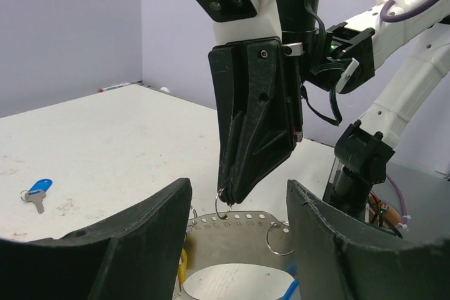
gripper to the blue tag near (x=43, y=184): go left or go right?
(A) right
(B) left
(B) left
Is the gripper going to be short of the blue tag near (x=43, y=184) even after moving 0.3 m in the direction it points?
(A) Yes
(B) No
(B) No
